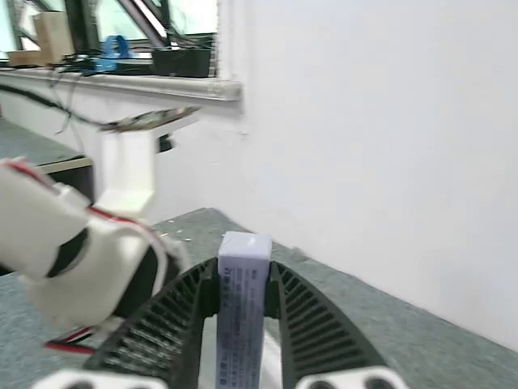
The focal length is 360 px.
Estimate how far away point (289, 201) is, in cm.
64.3
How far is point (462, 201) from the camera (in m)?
0.449
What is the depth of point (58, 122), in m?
1.417
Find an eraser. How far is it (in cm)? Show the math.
Location: (243, 317)
Endpoints: (220, 309), (263, 313)
Span in pixels = √((263 − 220)² + (313 − 309)²) = 43 px
Real span ≈ 1.4 cm
Distance = focal length × real span ÷ span in pixels = 360 × 1.4 ÷ 43 = 11.7 cm
